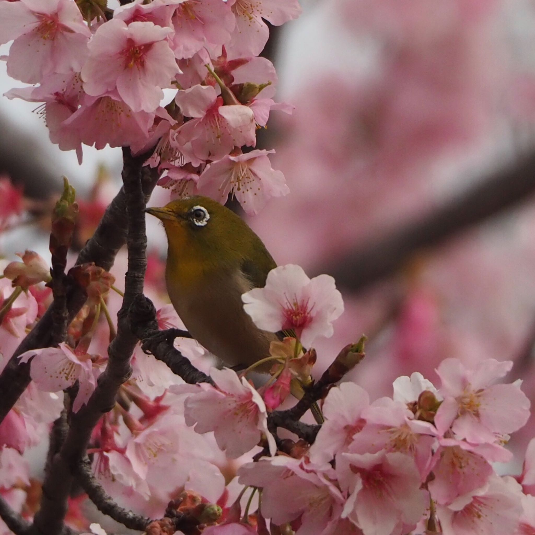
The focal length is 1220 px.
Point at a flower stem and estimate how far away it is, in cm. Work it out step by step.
Position in the image: (108, 319)
Opposite edges: (101, 295), (114, 337)
Apparent size = √((114 - 101)² + (337 - 295)²) = 44 px
Real size ≈ 1.6 cm
Depth = focal length × real size / apparent size = 1220 × 1.6 / 44 = 44.4 cm
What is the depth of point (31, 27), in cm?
39.3
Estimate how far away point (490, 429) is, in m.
0.360
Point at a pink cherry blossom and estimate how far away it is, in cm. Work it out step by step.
Position in the image: (295, 303)
Opposite edges: (241, 297), (343, 309)
Apparent size = √((343 - 241)² + (309 - 297)²) = 103 px
Real size ≈ 3.2 cm
Depth = focal length × real size / apparent size = 1220 × 3.2 / 103 = 37.9 cm
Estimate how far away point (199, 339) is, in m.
0.501
